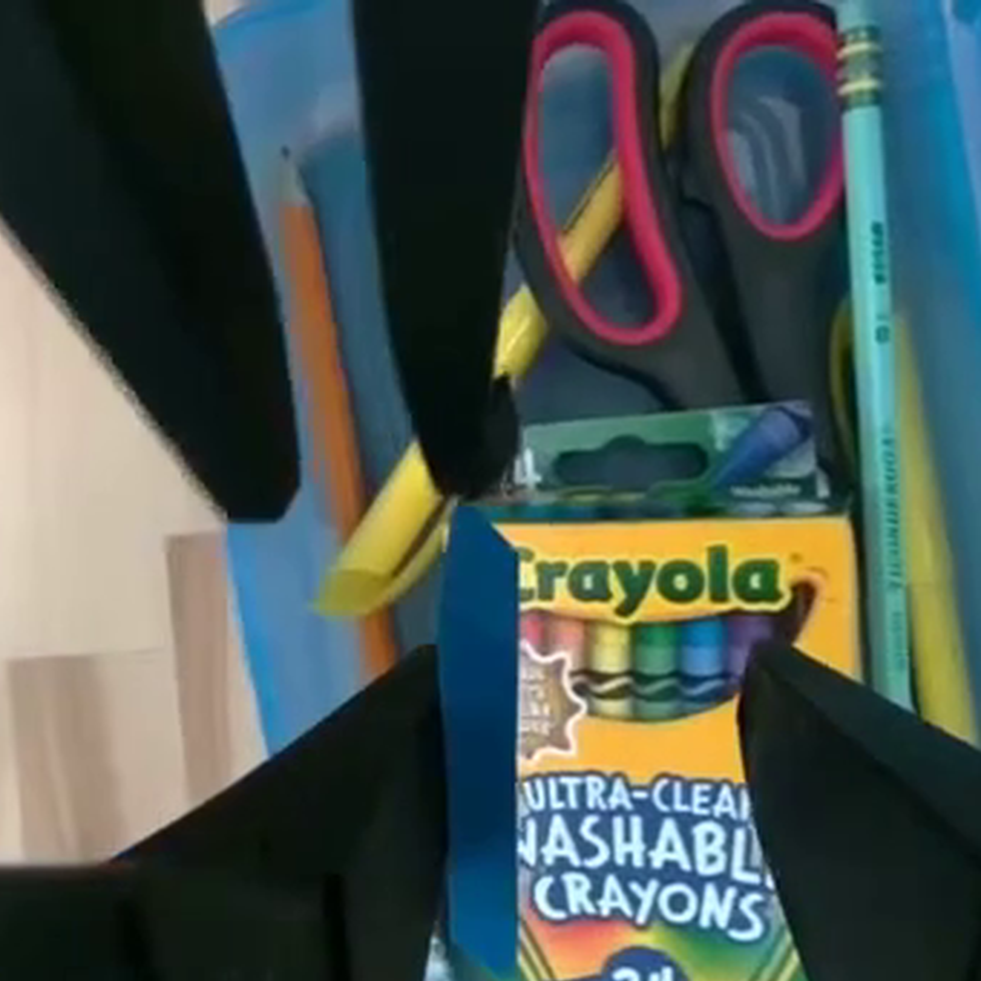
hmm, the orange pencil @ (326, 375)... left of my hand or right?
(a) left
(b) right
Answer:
a
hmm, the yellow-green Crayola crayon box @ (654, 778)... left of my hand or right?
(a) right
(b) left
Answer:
a
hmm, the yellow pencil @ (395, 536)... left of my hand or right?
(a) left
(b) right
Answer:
a
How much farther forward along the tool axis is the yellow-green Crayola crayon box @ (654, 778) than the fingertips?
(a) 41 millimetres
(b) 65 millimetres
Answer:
a
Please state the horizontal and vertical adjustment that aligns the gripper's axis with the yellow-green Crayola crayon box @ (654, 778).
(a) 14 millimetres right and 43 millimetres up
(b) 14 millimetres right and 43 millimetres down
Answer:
b
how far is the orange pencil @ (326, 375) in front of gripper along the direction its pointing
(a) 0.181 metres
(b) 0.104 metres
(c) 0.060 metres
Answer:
b
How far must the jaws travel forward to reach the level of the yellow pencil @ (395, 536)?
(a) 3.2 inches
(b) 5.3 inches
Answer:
a
